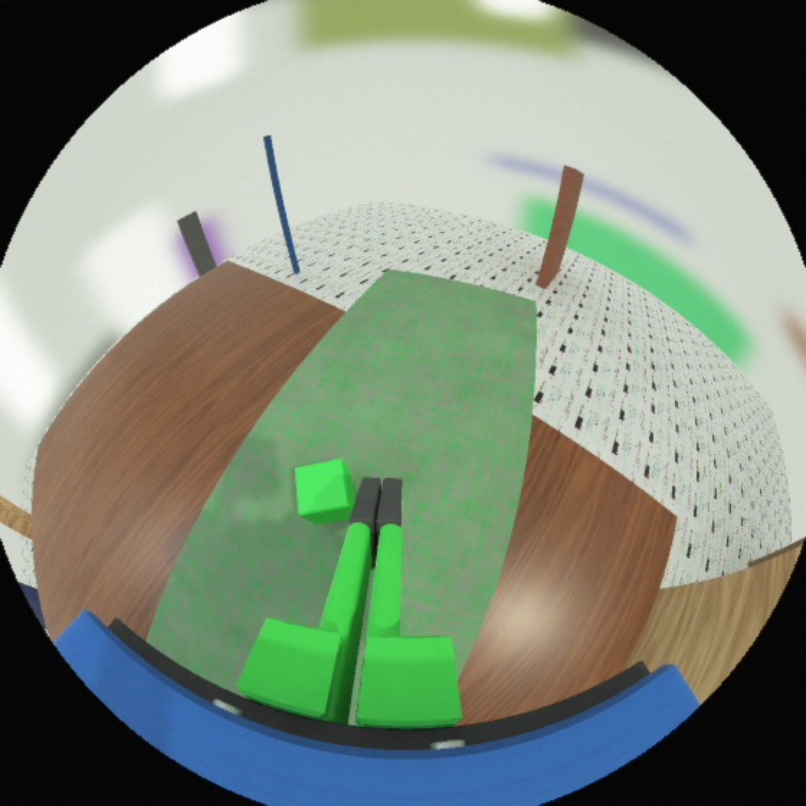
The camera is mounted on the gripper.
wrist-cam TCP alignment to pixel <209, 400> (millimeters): 213 left, then 24 up
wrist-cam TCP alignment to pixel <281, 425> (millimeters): 104 left, then 5 up
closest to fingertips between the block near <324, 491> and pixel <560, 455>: block near <324, 491>
